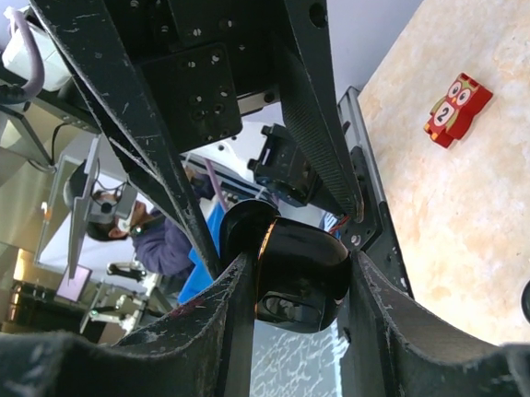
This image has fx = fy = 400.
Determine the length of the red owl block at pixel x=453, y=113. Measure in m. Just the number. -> 0.069
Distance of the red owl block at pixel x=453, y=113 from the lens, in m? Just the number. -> 0.403
